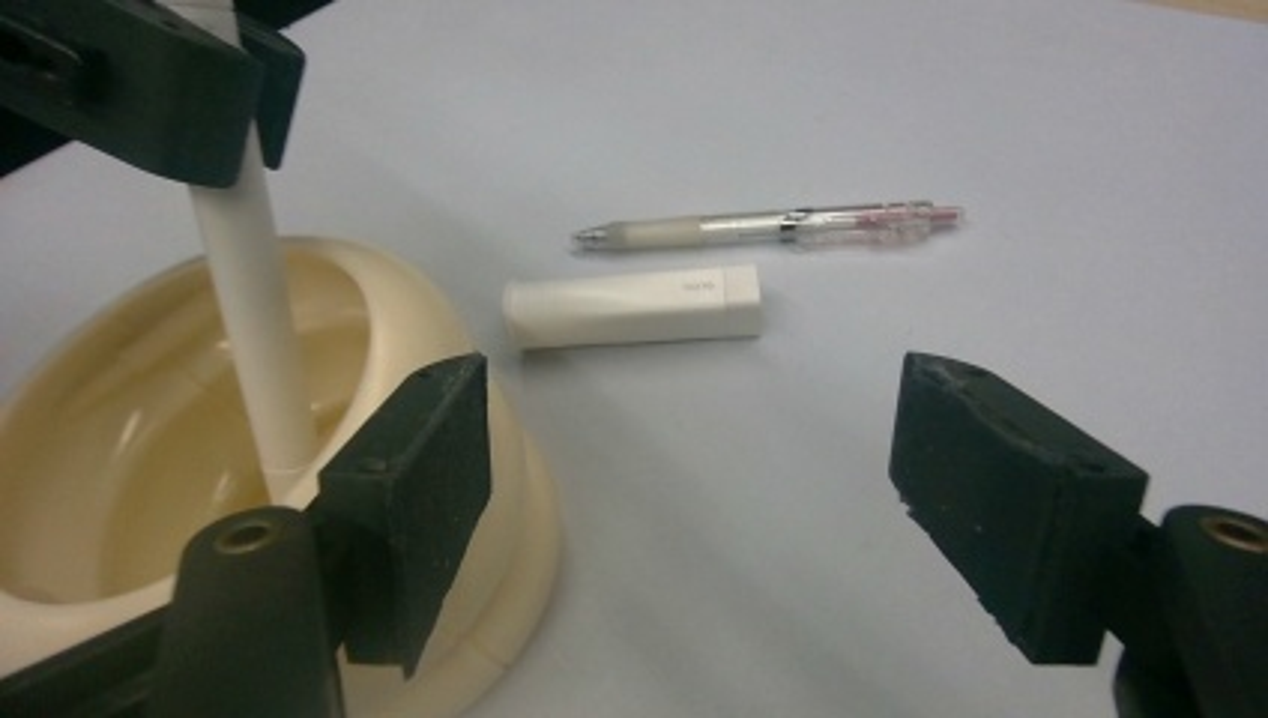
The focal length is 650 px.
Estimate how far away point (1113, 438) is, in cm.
18.5
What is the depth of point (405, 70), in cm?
38.7
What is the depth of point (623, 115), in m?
0.322
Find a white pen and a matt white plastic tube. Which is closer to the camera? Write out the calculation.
White pen: at (886, 222), depth: about 24.0 cm
Matt white plastic tube: at (692, 303), depth: about 21.8 cm
Comparison: 21.8 < 24.0
Answer: matt white plastic tube
